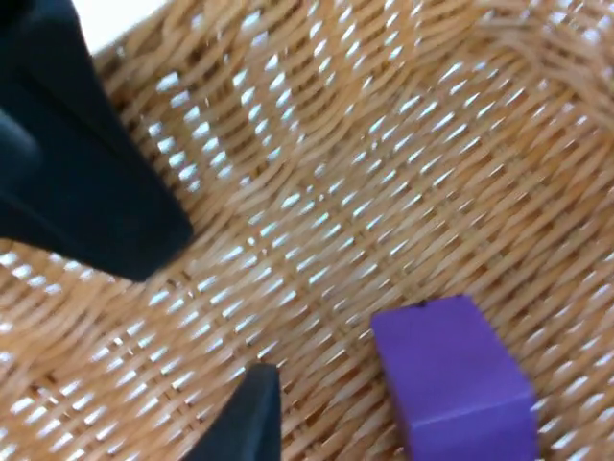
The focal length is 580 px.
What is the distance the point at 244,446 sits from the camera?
82 mm

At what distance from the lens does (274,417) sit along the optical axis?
3.86 inches

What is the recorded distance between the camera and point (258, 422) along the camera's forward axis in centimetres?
8.9
